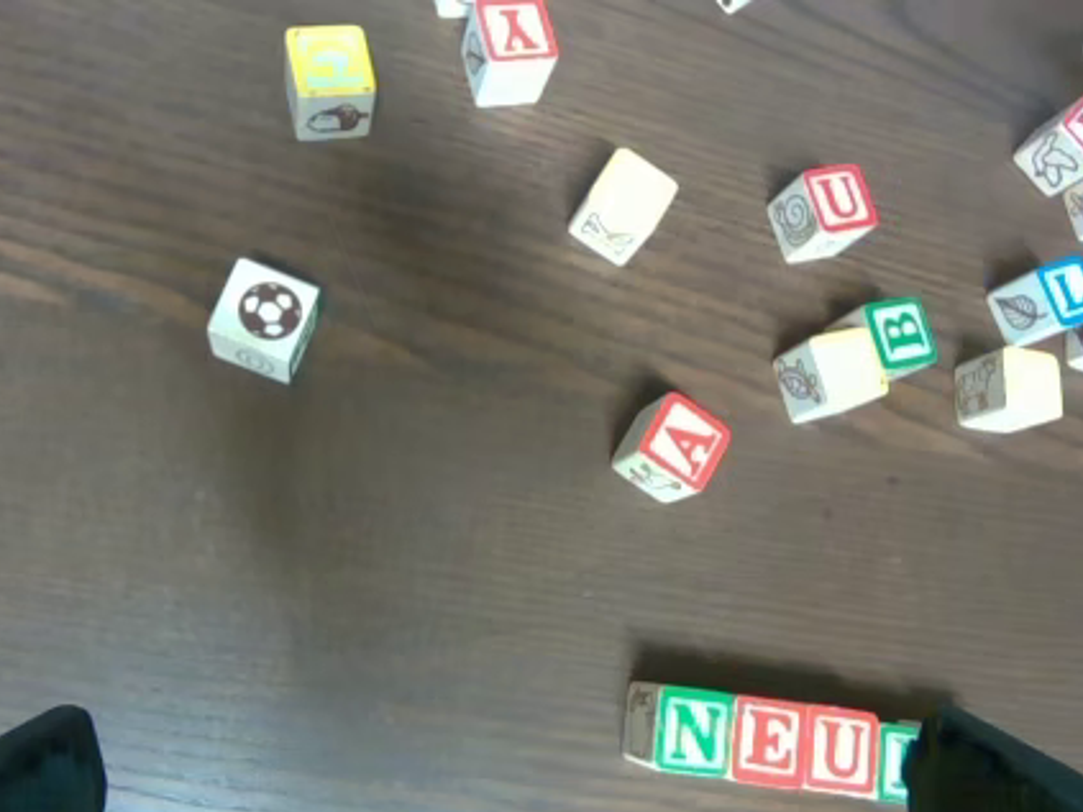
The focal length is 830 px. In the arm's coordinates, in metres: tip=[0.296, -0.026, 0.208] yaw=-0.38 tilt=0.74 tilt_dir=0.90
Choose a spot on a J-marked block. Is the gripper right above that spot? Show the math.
J-marked block: pixel (677, 439)
Where the gripper would land: (341, 695)
Error right in the picture: about 0.117 m
Error up in the picture: about 0.094 m
Picture right, in the arm's axes = (cos(yaw), sin(yaw)) = (cos(-0.38), sin(-0.38)) = (0.929, -0.371)
Picture up, in the arm's axes = (-sin(yaw), cos(yaw)) = (0.371, 0.929)
Move = error right * picture right + error up * picture up = 0.117 * (0.929, -0.371) + 0.094 * (0.371, 0.929) = (0.144, 0.044) m
Target = tip + move = (0.296, -0.026) + (0.144, 0.044) = (0.440, 0.018) m
Length of the move = sqrt(0.144^2 + 0.044^2) = 0.151 m
Lined up (within 0.02 m)? 0.151 >= 0.02, so no
